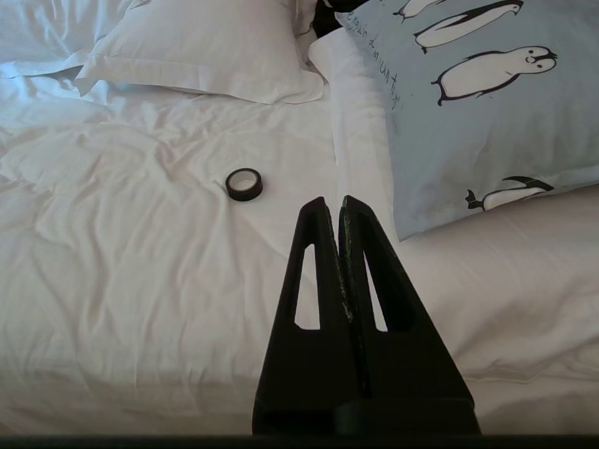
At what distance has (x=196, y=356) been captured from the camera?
17.09 inches

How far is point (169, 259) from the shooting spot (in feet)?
1.680

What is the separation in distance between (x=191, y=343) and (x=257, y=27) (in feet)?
2.123

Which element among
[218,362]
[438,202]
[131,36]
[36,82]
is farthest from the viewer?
[36,82]

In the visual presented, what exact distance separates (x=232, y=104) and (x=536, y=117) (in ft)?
1.887

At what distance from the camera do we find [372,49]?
0.631 meters

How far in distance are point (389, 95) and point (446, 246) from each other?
0.252m

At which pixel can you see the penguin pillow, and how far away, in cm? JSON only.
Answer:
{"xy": [531, 106], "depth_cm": 37.9}

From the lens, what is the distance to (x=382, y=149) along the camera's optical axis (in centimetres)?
52.1

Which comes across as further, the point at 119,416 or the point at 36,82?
the point at 36,82

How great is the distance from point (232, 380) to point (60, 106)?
2.295 ft

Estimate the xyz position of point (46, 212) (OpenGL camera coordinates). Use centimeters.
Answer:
(-36.6, 1.7, -58.5)

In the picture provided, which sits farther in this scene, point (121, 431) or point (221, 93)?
point (221, 93)

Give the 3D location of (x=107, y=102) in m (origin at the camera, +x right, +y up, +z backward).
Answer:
(-0.392, 0.248, -0.821)

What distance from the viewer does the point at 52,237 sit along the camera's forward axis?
54.7cm

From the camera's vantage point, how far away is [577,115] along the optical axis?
0.377 metres

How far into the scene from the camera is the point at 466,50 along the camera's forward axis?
0.444 meters

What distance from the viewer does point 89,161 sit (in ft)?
2.209
